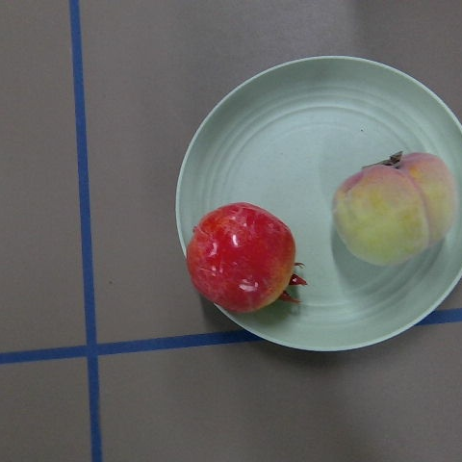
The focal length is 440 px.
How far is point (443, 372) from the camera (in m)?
0.341
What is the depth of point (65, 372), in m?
0.395
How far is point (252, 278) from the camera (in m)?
0.297
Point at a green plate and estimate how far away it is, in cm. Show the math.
Location: (277, 146)
Edge pixels: (254, 77), (409, 328)
Apparent size = sqrt((409 - 254)^2 + (328 - 77)^2) = 295 px
Real size: about 22.6 cm
Depth = focal length * real size / apparent size = 440 * 22.6 / 295 = 33.7 cm
